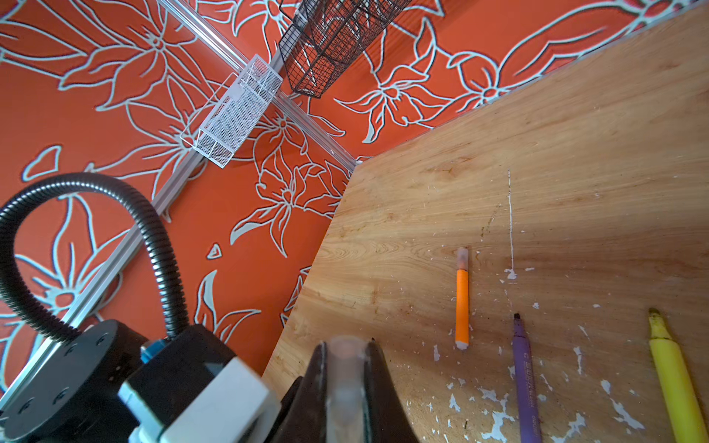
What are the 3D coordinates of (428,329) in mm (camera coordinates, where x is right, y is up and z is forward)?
(122, -160, 366)

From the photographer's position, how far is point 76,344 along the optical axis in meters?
0.15

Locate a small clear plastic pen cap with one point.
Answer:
(346, 386)

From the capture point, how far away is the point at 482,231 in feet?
1.26

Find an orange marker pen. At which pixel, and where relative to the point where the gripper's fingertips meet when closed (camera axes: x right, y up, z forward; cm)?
(462, 303), offset (15.8, -6.3, 24.1)

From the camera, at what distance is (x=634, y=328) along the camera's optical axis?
0.718 ft

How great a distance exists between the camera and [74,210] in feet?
1.73

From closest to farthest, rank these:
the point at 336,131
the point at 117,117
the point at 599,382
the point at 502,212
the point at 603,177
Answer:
the point at 599,382 → the point at 603,177 → the point at 502,212 → the point at 117,117 → the point at 336,131

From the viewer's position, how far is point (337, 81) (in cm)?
68.9

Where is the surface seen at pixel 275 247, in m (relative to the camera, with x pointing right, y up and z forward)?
(-0.217, -0.097, 0.763)

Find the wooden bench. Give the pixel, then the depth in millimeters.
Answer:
[575, 154], 336 millimeters

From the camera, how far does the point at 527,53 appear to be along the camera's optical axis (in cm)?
46.0

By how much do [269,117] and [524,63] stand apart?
0.68 meters

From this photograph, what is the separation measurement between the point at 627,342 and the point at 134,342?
38.4 centimetres

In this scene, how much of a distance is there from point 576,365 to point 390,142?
659 millimetres

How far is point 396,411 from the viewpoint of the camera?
2.46 inches

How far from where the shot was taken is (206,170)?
68.0cm

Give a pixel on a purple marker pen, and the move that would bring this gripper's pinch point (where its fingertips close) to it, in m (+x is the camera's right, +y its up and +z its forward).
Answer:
(525, 375), offset (0.181, -0.101, 0.154)

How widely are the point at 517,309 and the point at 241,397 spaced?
1.052ft

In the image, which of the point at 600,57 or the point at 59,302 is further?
the point at 59,302

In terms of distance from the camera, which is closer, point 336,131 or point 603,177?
point 603,177
